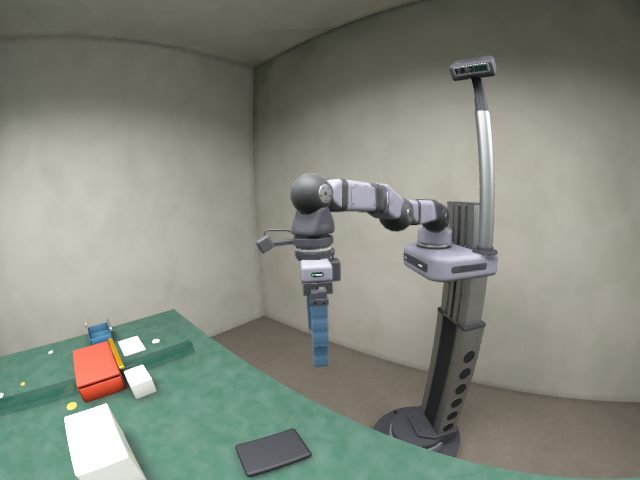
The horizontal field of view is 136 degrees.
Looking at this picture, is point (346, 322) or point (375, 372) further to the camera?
point (346, 322)

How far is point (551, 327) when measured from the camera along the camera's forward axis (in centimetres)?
111.5

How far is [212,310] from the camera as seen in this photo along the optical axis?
90.35 inches

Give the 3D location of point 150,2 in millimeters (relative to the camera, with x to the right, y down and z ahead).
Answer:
(-1115, -1562, 1018)

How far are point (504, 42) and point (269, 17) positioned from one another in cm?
162.9

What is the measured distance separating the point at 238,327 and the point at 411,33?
9.525 feet

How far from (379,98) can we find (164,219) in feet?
6.04

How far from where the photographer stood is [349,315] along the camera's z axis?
206.4 centimetres

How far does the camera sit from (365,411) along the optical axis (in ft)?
4.48

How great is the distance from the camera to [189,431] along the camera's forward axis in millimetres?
457

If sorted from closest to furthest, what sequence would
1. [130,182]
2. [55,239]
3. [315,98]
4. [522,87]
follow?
[522,87]
[55,239]
[130,182]
[315,98]

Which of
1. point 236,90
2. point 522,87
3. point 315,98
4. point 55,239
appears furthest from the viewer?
point 236,90

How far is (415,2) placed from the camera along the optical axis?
1.27 m

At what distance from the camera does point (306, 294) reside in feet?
1.35

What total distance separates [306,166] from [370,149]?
58.9 cm

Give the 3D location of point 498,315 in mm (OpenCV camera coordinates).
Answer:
(1081, 457, 1339)

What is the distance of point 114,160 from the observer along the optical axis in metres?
1.51

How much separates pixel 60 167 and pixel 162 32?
127.0 cm

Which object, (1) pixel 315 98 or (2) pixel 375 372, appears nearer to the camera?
(2) pixel 375 372

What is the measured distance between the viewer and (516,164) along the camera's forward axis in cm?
116.9

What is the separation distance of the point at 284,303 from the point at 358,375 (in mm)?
1075

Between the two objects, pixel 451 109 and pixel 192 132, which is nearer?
pixel 451 109

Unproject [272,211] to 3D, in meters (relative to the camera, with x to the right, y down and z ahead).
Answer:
(-0.438, -0.263, 2.451)
